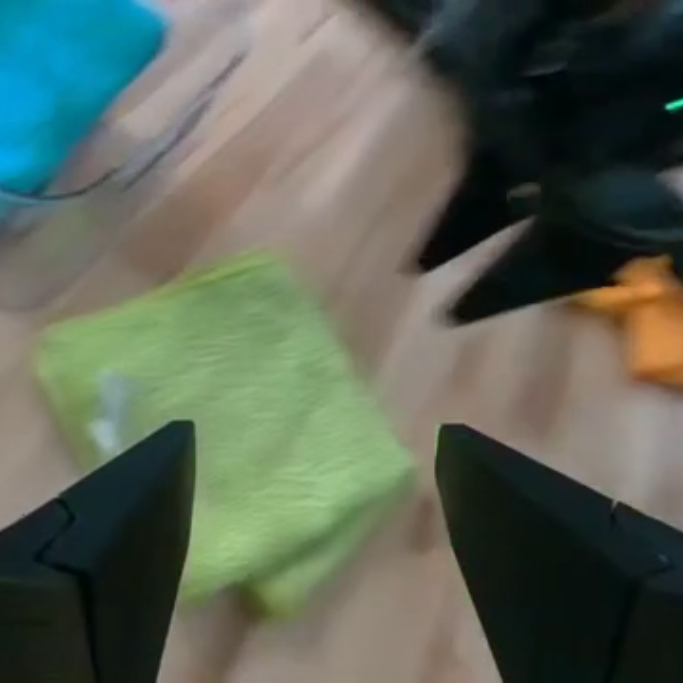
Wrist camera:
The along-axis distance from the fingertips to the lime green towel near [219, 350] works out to 23.1cm.
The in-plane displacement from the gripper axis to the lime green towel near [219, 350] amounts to 4.1cm left and 6.5cm down.
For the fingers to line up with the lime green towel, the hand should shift 4.1cm left.
